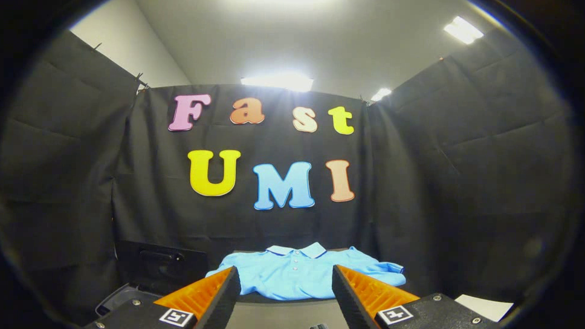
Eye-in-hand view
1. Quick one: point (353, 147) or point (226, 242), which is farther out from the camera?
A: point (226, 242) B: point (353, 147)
B
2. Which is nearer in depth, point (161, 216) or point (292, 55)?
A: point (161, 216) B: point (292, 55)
A
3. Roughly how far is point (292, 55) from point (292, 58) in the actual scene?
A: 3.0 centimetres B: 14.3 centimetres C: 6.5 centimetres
C
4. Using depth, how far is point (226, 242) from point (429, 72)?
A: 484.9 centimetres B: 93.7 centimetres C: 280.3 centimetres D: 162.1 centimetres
D
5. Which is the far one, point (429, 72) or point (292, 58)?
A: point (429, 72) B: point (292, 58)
B
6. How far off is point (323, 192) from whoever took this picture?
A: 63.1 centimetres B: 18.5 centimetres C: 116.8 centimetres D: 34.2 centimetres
C
